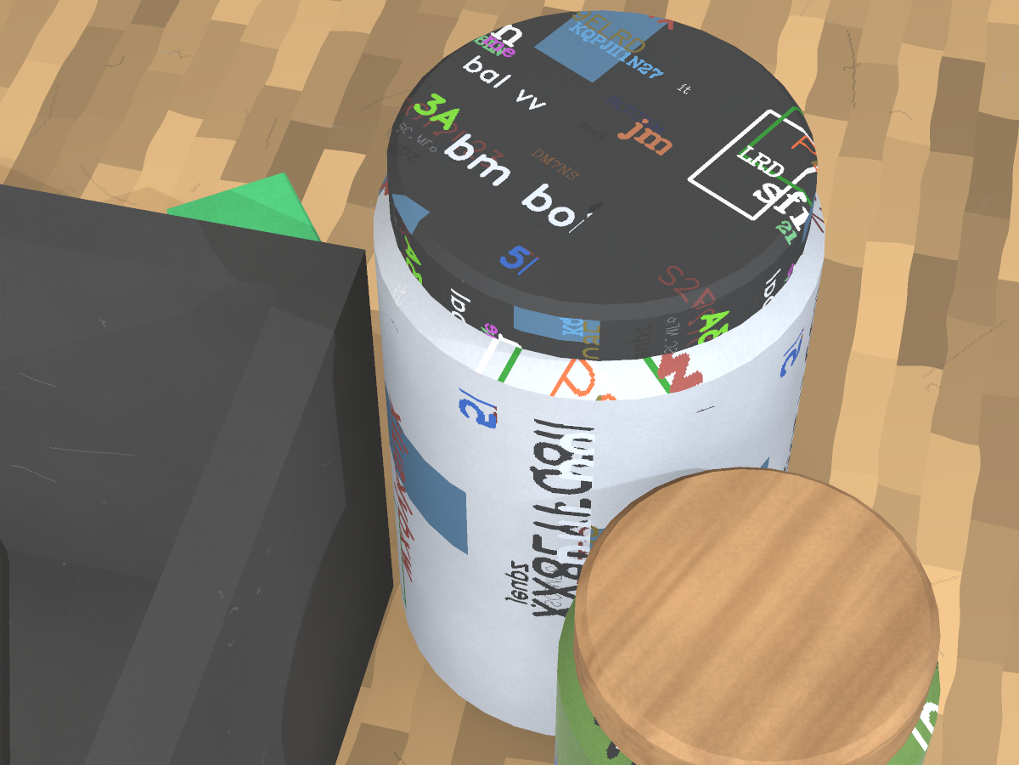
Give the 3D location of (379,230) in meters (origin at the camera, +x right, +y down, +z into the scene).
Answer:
(-0.025, -0.029, 0.399)

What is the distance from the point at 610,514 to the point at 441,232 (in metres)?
0.068

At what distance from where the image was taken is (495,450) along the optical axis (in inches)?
15.55

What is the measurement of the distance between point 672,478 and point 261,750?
0.094 m

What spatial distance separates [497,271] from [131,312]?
3.59 inches

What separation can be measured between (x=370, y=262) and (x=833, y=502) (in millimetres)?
215

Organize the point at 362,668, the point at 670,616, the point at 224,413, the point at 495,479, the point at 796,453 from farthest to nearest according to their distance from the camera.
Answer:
the point at 796,453, the point at 362,668, the point at 224,413, the point at 495,479, the point at 670,616

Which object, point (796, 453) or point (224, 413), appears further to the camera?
point (796, 453)

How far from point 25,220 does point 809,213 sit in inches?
6.06

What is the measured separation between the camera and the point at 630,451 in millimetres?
388

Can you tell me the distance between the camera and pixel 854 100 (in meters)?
0.607

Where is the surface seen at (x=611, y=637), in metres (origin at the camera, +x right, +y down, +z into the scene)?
(0.018, 0.044, 0.366)

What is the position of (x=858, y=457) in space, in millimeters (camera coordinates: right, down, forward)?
(87, 19, 527)

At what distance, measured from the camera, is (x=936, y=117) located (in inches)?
23.71

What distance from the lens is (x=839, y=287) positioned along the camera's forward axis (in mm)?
562

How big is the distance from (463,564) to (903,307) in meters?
0.178

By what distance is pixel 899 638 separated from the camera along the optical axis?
366 millimetres

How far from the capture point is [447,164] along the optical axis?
0.384 m

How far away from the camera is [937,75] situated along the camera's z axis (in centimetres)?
61.3

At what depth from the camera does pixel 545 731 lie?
471mm

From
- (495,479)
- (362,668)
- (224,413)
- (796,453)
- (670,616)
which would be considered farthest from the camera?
(796,453)

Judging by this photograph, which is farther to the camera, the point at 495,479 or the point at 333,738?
the point at 333,738
